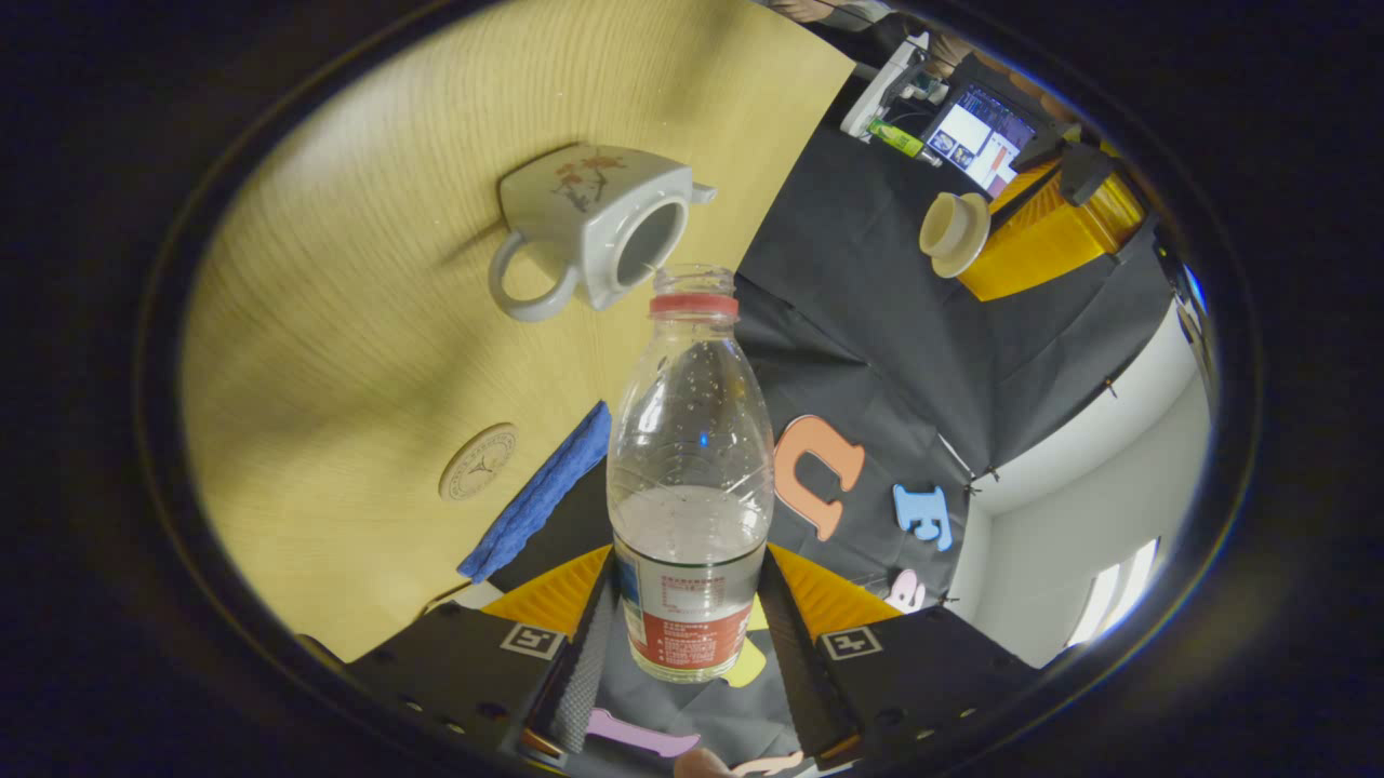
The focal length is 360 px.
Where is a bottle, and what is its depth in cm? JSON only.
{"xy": [689, 463], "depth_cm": 10.6}
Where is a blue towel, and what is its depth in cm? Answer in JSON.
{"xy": [506, 531], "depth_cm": 39.6}
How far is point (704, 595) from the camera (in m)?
0.109
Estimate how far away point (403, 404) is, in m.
0.160
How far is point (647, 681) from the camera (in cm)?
50.1
